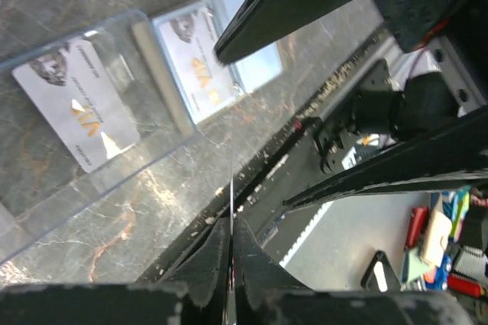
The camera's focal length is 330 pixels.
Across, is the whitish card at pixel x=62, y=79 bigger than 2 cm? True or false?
true
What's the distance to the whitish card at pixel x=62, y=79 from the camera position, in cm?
24.0 cm
